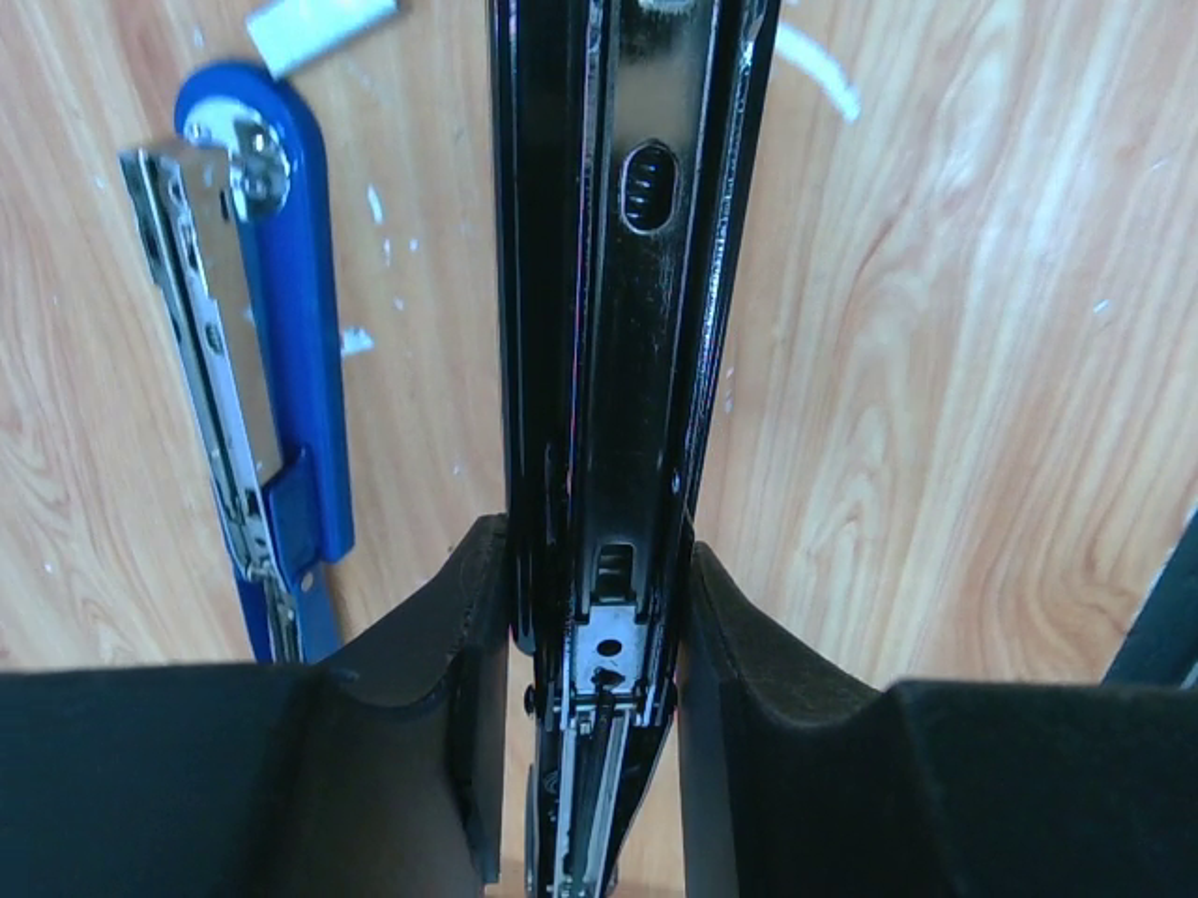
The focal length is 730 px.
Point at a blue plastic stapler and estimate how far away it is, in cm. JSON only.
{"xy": [231, 195], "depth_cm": 17.1}
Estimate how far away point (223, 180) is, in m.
0.17
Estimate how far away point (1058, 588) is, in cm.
20.2
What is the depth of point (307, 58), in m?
0.17
